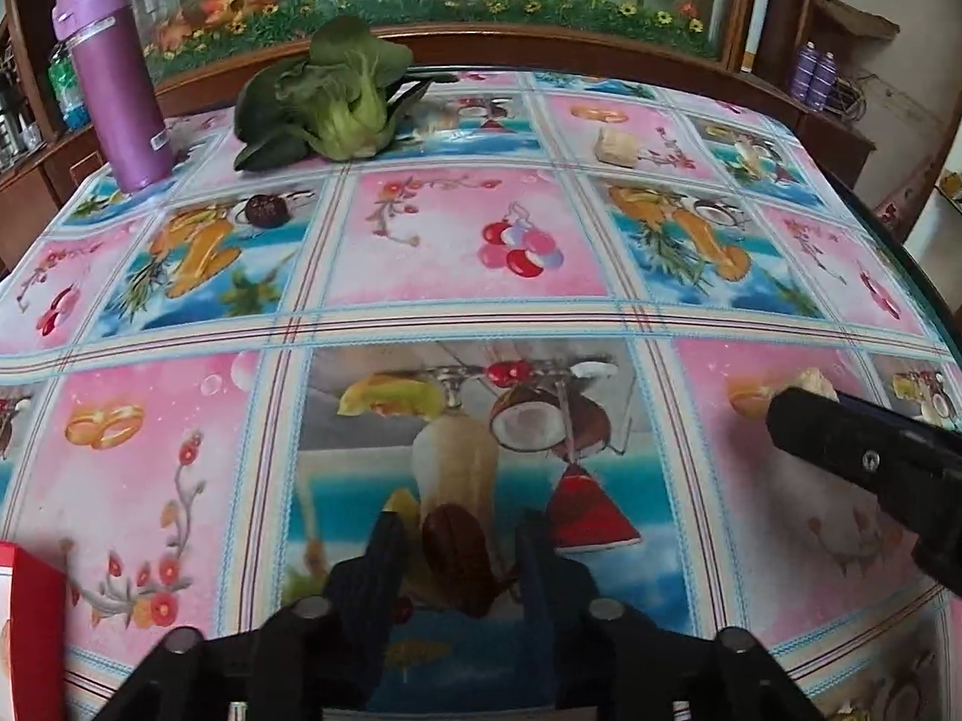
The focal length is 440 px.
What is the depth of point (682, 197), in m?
0.242
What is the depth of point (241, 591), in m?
0.117
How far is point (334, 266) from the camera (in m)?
0.195
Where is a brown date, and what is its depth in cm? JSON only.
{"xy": [455, 561], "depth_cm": 11.5}
